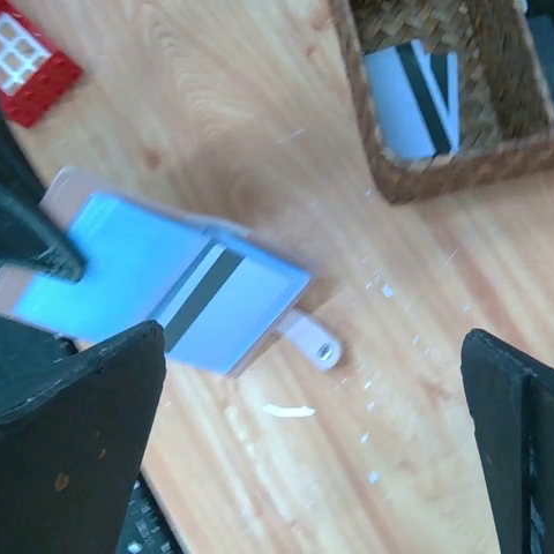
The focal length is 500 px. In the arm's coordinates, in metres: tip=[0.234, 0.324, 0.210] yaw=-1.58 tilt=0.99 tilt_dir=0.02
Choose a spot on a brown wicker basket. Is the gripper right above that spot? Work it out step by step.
Brown wicker basket: at (518, 143)
Going straight down, the gripper lands at: (341, 333)
Error right in the image ≈ 0.101 m
Error up in the image ≈ 0.101 m
Image right, in the arm's axes = (cos(yaw), sin(yaw)) = (cos(-1.58), sin(-1.58)) = (-0.009, -1.000)
Image up, in the arm's axes = (-sin(yaw), cos(yaw)) = (1.000, -0.009)
Move = error right × image right + error up × image up = 0.101 × (-0.009, -1.000) + 0.101 × (1.000, -0.009) = (0.100, -0.102) m
Goal = tip + move = (0.234, 0.324) + (0.100, -0.102) = (0.334, 0.222) m
Distance to move = √(0.100² + (-0.102)²) = 0.143 m
Lined up (within 0.02 m)? 0.143 ≥ 0.02, so no
